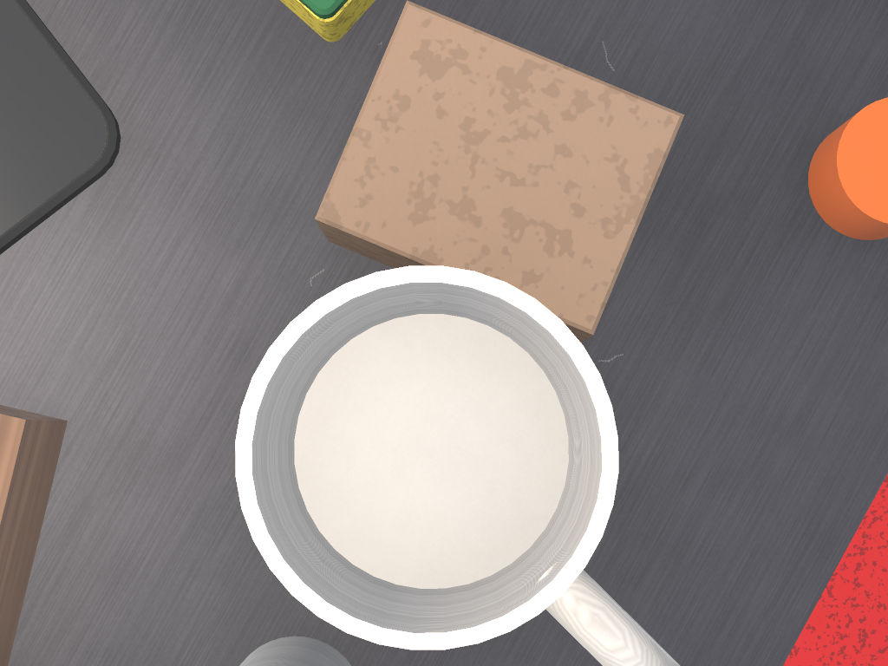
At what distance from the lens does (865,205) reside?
0.40 metres

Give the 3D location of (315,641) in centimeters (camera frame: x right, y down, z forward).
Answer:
(-2.9, 6.9, 42.7)

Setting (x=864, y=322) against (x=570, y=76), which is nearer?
(x=570, y=76)

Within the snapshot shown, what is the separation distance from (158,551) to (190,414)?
3.2cm

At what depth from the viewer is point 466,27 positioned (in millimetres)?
390

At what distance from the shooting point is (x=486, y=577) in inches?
16.80

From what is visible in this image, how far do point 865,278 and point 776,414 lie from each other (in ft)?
0.12

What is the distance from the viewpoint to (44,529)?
0.43 metres

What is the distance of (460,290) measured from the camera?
1.151 ft

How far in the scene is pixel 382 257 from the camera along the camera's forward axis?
0.41 m

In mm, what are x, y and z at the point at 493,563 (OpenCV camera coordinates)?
(11, 52, 428)

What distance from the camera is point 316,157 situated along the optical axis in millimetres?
437

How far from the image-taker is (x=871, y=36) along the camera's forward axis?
1.437 feet

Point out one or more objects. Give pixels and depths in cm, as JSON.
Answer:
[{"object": "mug", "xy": [435, 466], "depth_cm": 42.9}]

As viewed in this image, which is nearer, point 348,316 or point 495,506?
point 348,316

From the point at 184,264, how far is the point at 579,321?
100 mm

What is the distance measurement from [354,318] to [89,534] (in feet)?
0.31
